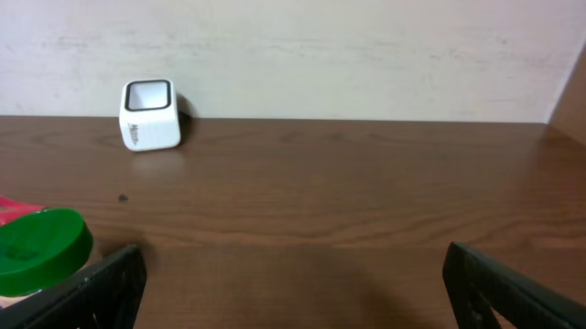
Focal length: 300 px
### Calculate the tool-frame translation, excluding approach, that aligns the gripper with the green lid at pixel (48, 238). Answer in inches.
It's 6.8 in left and 2.6 in down in the gripper's frame.

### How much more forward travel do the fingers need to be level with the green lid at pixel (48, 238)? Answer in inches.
That'd be 3.8 in.

